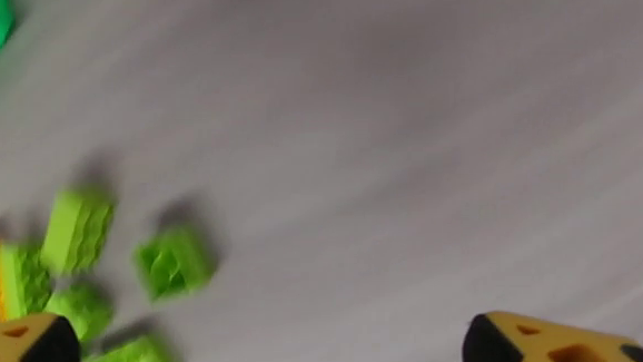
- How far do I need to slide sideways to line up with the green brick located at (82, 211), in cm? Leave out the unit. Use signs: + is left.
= 10.9
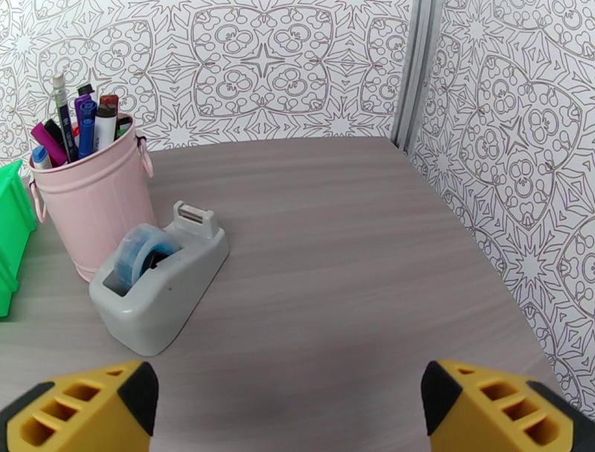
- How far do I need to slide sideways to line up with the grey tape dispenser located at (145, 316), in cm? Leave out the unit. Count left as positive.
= 9.2
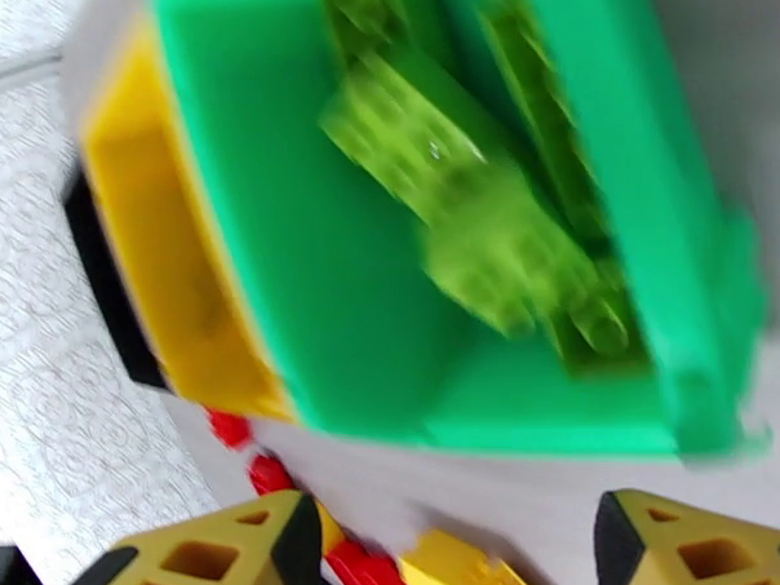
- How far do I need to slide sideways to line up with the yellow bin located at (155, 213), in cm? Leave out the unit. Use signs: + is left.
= 15.0
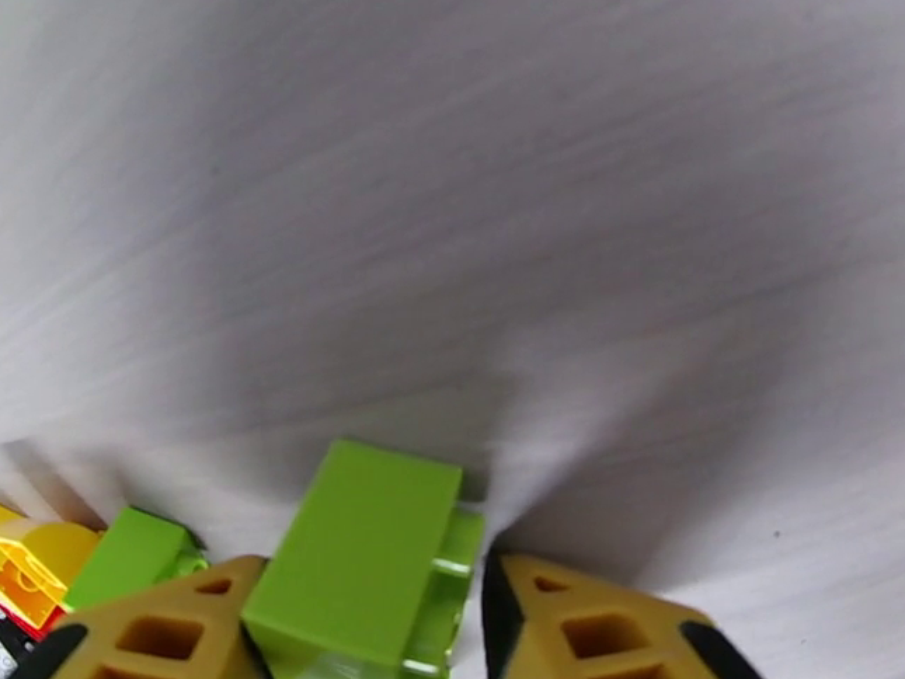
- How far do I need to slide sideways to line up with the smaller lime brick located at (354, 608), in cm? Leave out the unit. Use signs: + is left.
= 0.7
